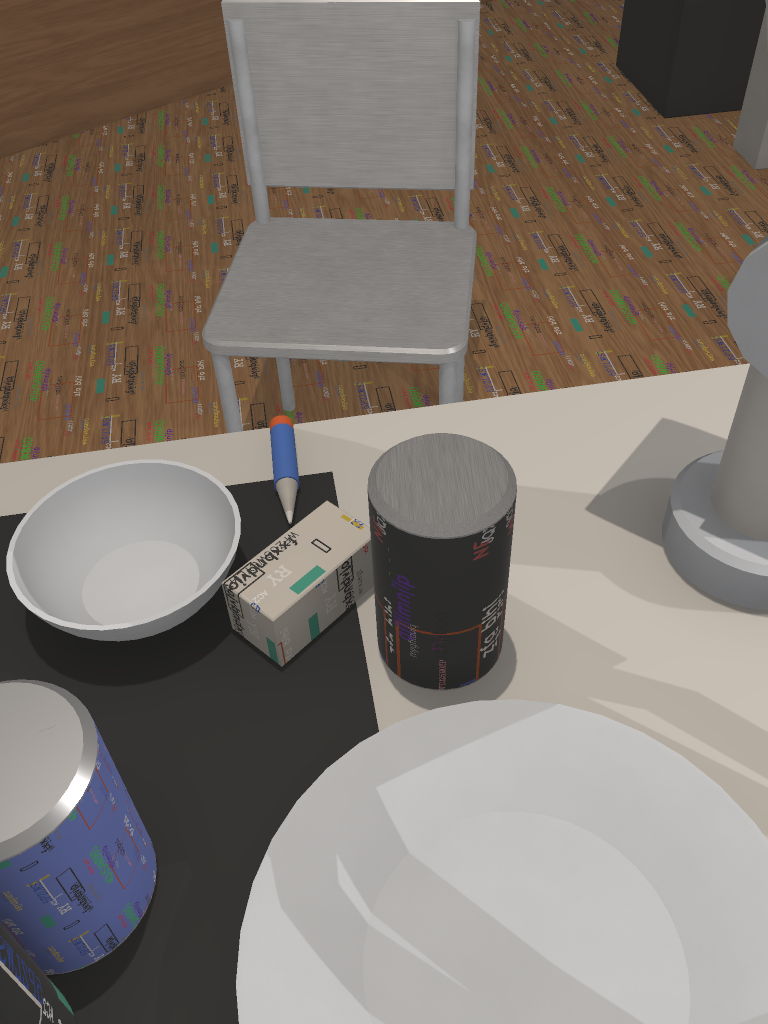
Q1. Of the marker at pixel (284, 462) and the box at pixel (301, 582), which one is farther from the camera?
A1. The marker.

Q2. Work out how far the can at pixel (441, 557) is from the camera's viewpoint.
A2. Approximately 39.7 cm.

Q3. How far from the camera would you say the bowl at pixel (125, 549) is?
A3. Approximately 54.2 cm.

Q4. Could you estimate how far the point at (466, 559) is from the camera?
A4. Approximately 40.0 cm.

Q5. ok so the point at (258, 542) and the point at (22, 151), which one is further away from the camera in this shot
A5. The point at (22, 151).

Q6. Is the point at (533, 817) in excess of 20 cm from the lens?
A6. Yep.

